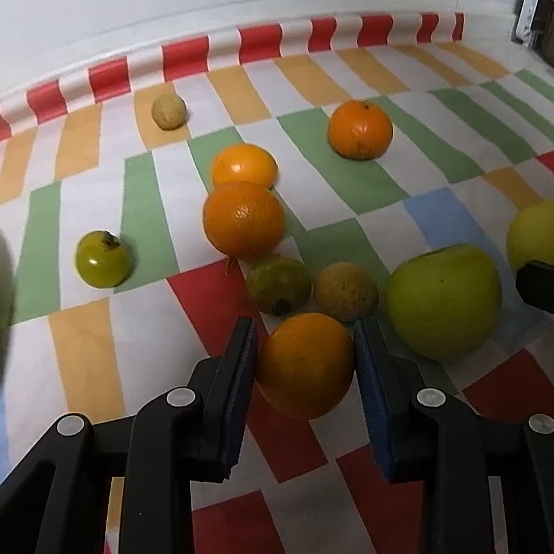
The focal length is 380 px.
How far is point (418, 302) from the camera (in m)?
0.135
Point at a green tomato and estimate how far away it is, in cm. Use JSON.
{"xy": [103, 262], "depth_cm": 16.3}
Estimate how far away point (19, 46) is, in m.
0.241
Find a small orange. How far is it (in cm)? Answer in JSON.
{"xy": [304, 370], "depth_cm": 10.1}
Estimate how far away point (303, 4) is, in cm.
34.2
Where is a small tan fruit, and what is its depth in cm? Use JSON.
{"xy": [345, 292], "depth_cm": 15.4}
